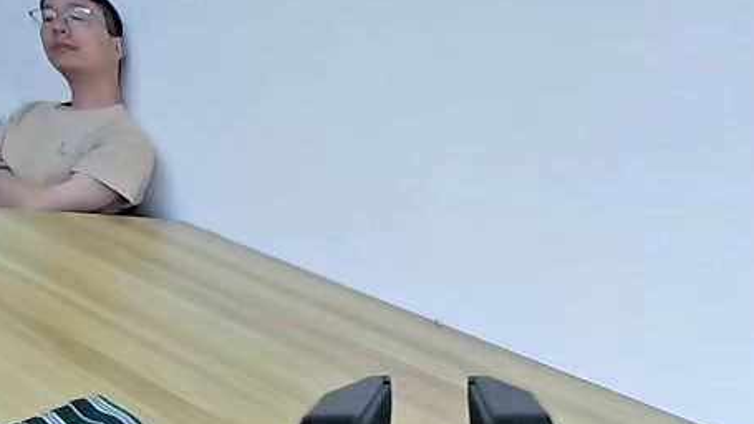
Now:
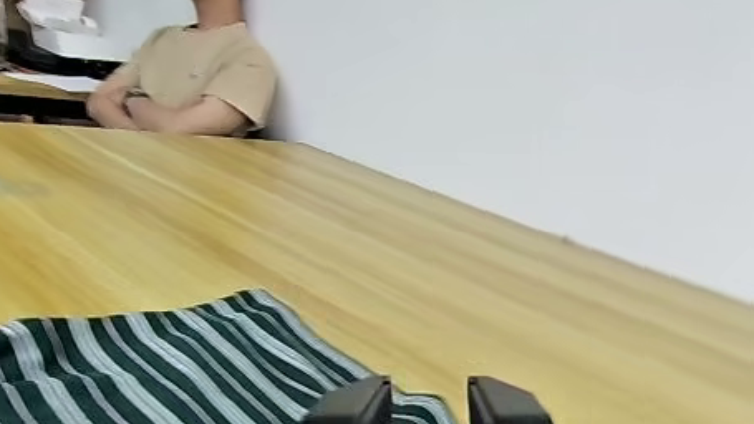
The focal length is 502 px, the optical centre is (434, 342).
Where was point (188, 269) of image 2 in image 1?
[28, 372]
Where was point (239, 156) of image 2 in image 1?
[106, 236]
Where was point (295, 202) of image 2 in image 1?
[164, 290]
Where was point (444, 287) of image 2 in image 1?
[312, 379]
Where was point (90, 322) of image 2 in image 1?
out of view
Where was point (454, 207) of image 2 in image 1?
[333, 292]
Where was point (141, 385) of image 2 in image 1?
out of view
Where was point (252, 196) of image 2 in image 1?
[116, 284]
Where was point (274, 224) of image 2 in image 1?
[136, 315]
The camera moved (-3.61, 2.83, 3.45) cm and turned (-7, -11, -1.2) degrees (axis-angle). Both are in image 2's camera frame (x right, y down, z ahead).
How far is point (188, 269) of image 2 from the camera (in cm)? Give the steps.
In image 1: (28, 372)
Lens distortion: small
Without the rotation = (28, 372) rotated by (7, 11, 1.2) degrees = (167, 304)
Disparity in y = 304 - 269 = 35 px
Pixels from centre = 304 - 342 = -38 px
Depth = (focal length · move down - pixels from centre · move ahead) / disparity = (502 · 2.83 - (-38) · 3.45) / 35 = (1420.66 - (-131.1)) / 35 = 1551.76 / 35 = 44.3 cm
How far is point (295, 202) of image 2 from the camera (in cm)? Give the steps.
In image 1: (164, 290)
Lens distortion: small
Without the rotation = (164, 290) rotated by (7, 11, 1.2) degrees = (276, 229)
Disparity in y = 229 - 202 = 27 px
Pixels from centre = 229 - 342 = -113 px
Depth = (focal length · move down - pixels from centre · move ahead) / disparity = (502 · 2.83 - (-113) · 3.45) / 27 = (1420.66 - (-389.85)) / 27 = 1810.51 / 27 = 67.1 cm
